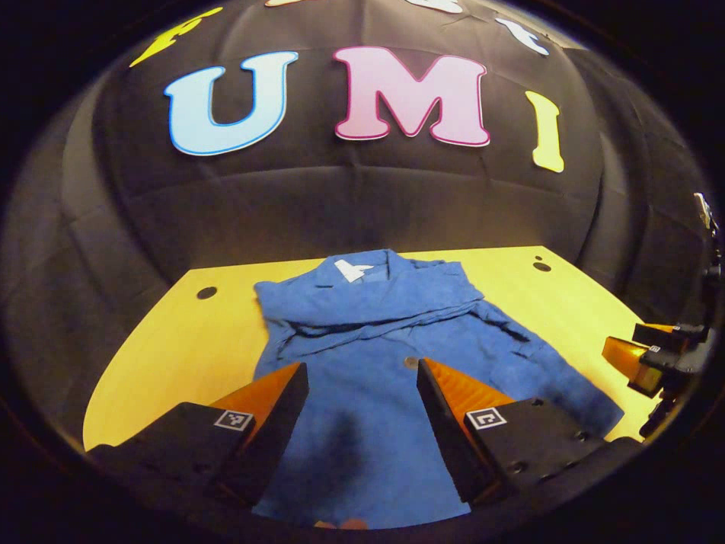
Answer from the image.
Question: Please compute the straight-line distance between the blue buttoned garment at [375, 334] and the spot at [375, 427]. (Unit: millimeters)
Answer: 144

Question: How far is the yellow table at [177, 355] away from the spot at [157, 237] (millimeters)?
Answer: 447

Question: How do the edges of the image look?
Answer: The edges are dark and curved, as with a fisheye lens.

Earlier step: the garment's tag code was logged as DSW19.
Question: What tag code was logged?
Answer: DSW19

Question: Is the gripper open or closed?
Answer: The gripper is open.

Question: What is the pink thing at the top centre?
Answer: A letter M

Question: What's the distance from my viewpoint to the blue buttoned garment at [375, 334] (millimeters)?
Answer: 316

